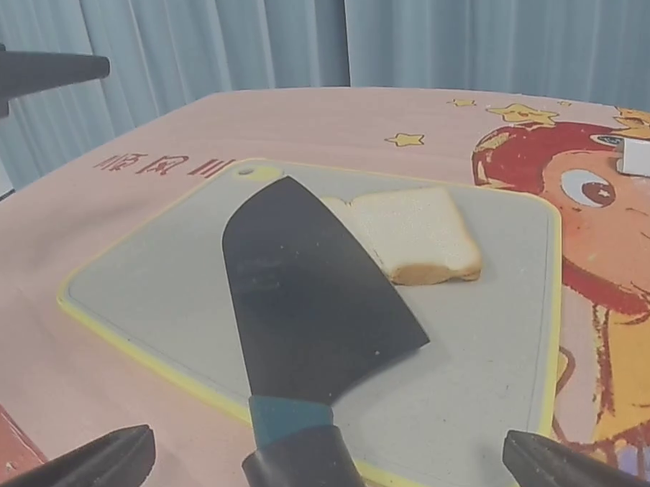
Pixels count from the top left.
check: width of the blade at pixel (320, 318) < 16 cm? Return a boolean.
true
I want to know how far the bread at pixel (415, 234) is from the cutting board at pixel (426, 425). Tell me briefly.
It's about 9.9 cm.
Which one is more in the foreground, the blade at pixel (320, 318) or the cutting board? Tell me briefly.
Should be the cutting board.
